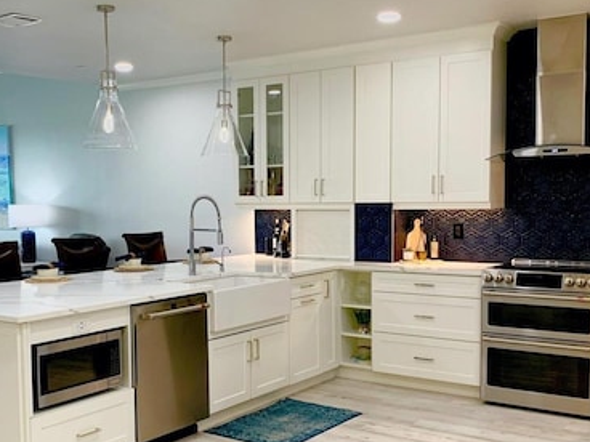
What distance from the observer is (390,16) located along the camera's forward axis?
4686 millimetres

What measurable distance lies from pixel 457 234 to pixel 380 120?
1098mm

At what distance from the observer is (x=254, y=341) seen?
4.64 meters

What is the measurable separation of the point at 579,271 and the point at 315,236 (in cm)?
213

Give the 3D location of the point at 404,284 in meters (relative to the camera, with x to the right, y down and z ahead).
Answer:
(0.81, 0.47, 5.28)

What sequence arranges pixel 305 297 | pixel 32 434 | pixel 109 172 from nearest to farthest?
pixel 32 434 < pixel 305 297 < pixel 109 172

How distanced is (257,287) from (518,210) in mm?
2177

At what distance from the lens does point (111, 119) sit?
4211mm

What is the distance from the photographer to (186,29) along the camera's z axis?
488 cm

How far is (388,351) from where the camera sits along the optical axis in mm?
5369

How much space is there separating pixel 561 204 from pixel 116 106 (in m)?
3.24

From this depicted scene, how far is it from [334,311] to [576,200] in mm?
1952

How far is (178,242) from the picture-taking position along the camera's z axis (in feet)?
23.1

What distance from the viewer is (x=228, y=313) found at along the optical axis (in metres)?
4.33

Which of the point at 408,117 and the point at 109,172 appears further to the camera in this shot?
the point at 109,172

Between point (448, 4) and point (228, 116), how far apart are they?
1.59 metres

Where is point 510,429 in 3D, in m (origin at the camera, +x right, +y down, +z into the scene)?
(1.34, 1.30, 4.44)

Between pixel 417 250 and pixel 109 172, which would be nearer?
pixel 417 250

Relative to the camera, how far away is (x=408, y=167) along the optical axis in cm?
547

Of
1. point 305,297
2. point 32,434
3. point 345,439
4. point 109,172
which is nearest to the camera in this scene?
point 32,434

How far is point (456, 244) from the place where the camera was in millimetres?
5698

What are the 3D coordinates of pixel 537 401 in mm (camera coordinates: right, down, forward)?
(1615, 1205, 4783)

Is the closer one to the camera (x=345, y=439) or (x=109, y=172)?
(x=345, y=439)
